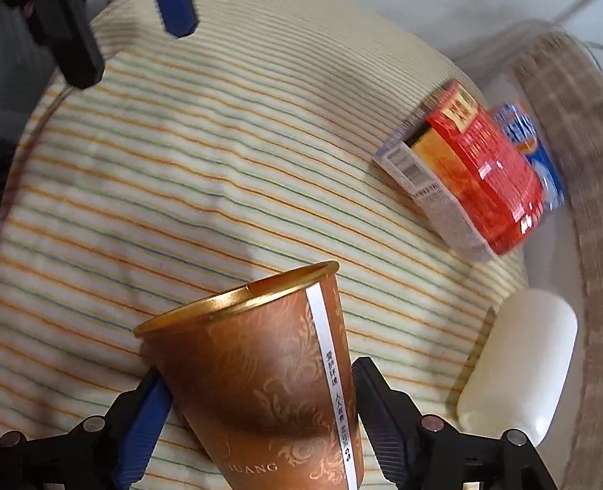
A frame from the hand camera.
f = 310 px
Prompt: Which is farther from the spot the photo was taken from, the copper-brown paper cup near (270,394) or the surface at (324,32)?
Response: surface at (324,32)

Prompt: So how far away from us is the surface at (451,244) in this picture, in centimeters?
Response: 19.1

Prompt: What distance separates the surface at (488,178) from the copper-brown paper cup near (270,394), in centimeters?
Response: 15.5

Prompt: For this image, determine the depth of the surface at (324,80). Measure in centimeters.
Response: 21.5

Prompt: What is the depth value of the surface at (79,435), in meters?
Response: 0.056

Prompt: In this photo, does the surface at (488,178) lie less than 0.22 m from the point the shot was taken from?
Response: yes

